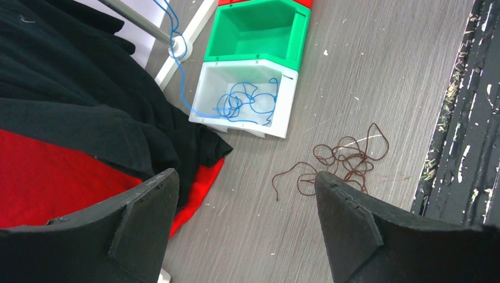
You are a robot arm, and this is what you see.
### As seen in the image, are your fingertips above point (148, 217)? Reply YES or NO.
YES.

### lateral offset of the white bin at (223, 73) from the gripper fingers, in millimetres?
Probably 49 mm left.

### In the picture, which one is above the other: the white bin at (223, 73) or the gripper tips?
The white bin at (223, 73) appears above the gripper tips in the picture.

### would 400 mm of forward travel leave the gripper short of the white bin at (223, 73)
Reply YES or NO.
NO

